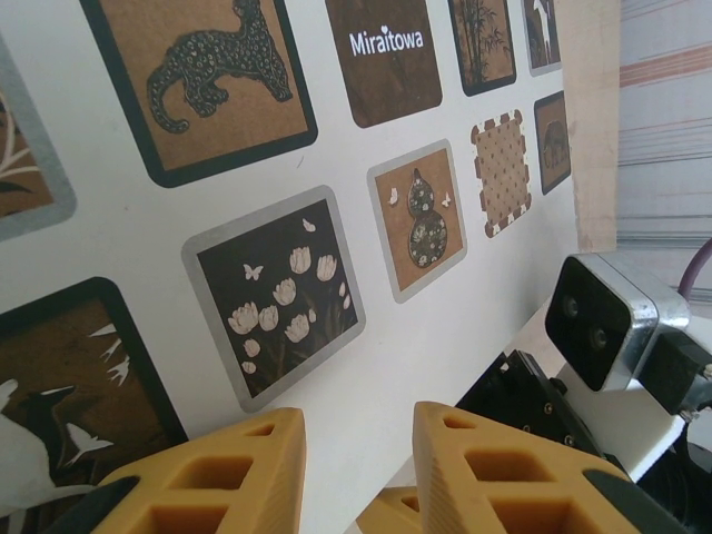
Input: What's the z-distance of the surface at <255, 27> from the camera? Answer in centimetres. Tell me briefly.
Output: Looks like 8.2 cm.
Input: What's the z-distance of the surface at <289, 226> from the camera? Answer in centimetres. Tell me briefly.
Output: Looks like 9.2 cm.
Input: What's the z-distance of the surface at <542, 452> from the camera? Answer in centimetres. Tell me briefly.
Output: Looks like 6.8 cm.
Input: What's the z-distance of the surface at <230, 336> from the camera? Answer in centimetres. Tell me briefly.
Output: Looks like 8.4 cm.
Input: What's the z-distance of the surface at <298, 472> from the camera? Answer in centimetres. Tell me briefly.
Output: Looks like 8.6 cm.
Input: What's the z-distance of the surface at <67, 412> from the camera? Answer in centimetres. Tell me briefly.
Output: Looks like 6.6 cm.
